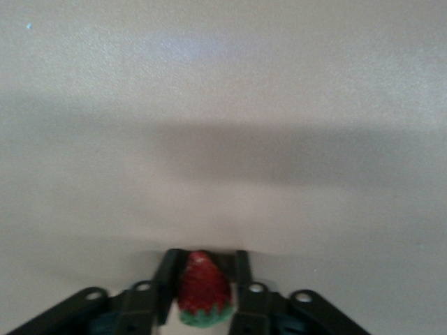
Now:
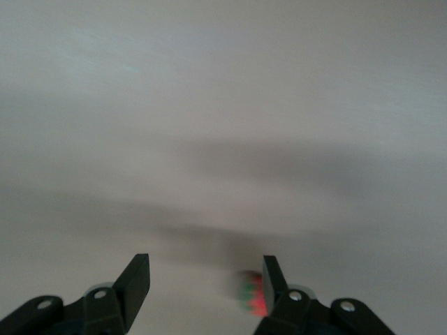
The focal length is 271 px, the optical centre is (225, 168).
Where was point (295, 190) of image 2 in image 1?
[288, 197]
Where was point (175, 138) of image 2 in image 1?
[98, 130]
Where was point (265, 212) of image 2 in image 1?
[246, 232]
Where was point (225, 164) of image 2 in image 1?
[179, 164]
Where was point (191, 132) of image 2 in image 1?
[120, 119]
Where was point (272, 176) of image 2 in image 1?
[252, 177]
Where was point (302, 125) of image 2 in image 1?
[292, 95]
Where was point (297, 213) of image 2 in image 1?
[294, 230]
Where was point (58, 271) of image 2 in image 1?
out of view
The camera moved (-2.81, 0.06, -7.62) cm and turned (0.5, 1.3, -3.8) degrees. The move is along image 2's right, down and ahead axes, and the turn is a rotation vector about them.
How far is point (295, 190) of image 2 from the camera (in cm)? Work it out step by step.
Same point in image 1: (288, 197)
Lens distortion: small
With the camera's turn undone = (288, 197) rotated by (-0.5, -1.3, 3.8) degrees = (279, 203)
Disparity in x = 279 − 295 = -16 px
Pixels from centre = 279 − 225 = 54 px
Depth = (focal length × move right − pixels from centre × move ahead) / disparity = (271 × (-2.81) − 54 × (-7.62)) / (-16) = (-761.51 − (-411.48)) / (-16) = -350.03 / (-16) = 21.9 cm
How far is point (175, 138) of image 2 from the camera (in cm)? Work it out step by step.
Same point in image 1: (98, 130)
Lens distortion: small
With the camera's turn undone = (98, 130) rotated by (-0.5, -1.3, 3.8) degrees = (93, 123)
Disparity in x = 93 − 175 = -82 px
Pixels from centre = 93 − 225 = -132 px
Depth = (focal length × move right − pixels from centre × move ahead) / disparity = (271 × (-2.81) − (-132) × (-7.62)) / (-82) = (-761.51 − 1005.84) / (-82) = -1767.35 / (-82) = 21.6 cm
